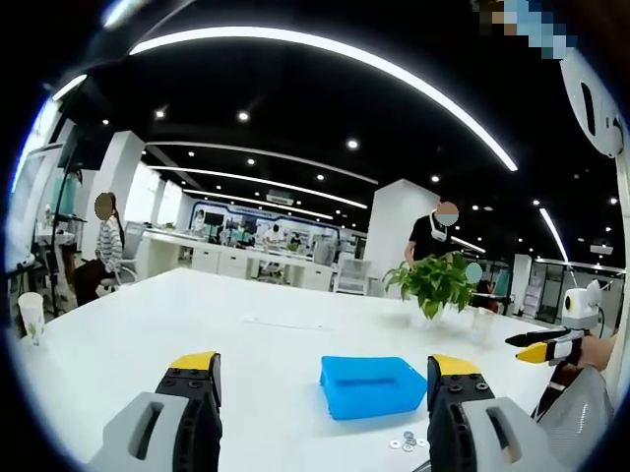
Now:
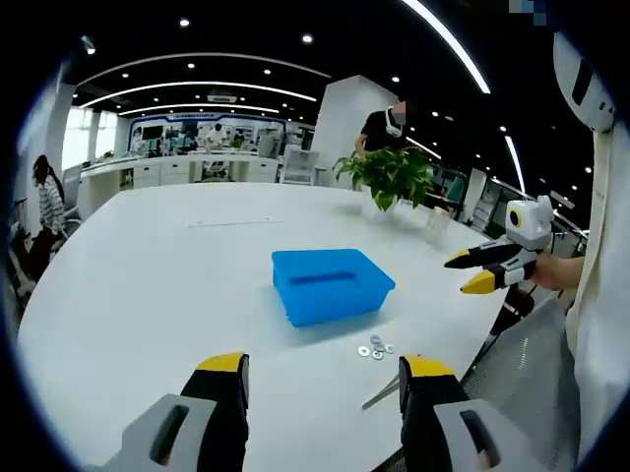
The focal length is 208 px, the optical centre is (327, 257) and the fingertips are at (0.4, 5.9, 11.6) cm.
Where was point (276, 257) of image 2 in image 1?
[324, 361]
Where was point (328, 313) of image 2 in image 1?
[368, 410]
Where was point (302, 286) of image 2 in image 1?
[347, 387]
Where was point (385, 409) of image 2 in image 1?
out of view
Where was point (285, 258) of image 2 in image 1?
[334, 362]
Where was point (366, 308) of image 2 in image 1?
[403, 408]
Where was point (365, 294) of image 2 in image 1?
[403, 396]
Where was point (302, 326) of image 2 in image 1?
[343, 420]
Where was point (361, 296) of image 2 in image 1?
[400, 397]
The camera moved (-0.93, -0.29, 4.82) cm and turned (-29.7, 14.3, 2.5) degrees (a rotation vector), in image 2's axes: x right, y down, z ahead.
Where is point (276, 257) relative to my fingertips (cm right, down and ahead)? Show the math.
Same point in image 1: (324, 361)
Lens distortion: too large to triangulate
Estimated depth ≈ 31.8 cm
Right of the camera = (x − centre x) × depth / focal length = (276 − 327) × 31.8 / 208 = -7.8 cm
Down from the camera = (y − centre y) × depth / focal length = (257 − 257) × 31.8 / 208 = 0.0 cm
Offset = (right, down, depth) − fingertips = (-7.8, 0.0, 31.8) − (0.4, 5.9, 11.6) = (-8.2, -5.9, 20.2) cm
Between the fingers? no
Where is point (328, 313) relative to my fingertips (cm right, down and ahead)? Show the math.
Same point in image 1: (368, 410)
Lens distortion: too large to triangulate
Estimated depth ≈ 27.5 cm
Right of the camera ≈ 0.2 cm
Down from the camera ≈ 7.6 cm
Offset = (right, down, depth) − fingertips = (0.2, 7.6, 27.5) − (0.4, 5.9, 11.6) = (-0.2, 1.7, 15.9) cm
Between the fingers? no
